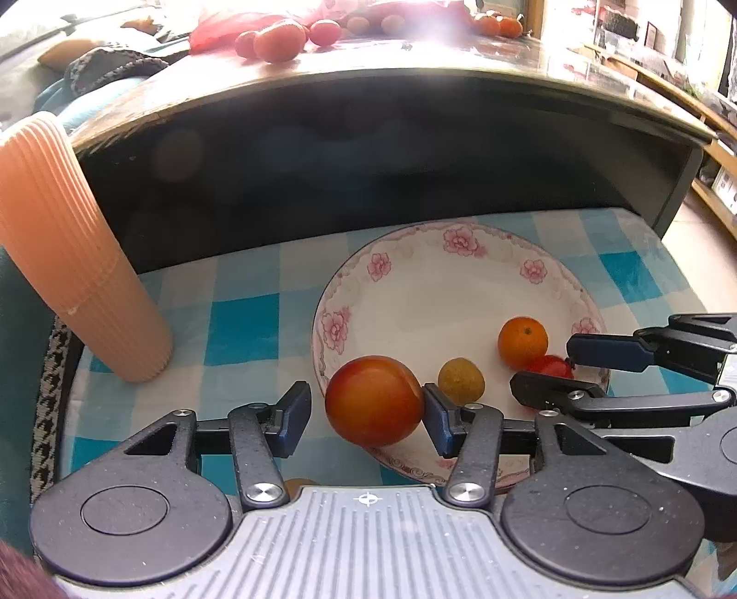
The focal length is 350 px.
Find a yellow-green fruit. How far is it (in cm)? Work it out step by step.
Pixel: (460, 379)
Endpoints: (443, 364), (480, 398)
Size in pixels = sqrt((480 - 443)**2 + (398 - 364)**2) = 50 px
True size ~ 2.8 cm
Depth = focal length * true size / size in pixels = 350 * 2.8 / 50 = 19.6 cm
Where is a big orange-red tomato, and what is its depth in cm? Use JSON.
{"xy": [373, 401], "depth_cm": 12.5}
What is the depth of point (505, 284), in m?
0.24
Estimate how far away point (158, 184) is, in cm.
20.7
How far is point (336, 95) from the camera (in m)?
0.18
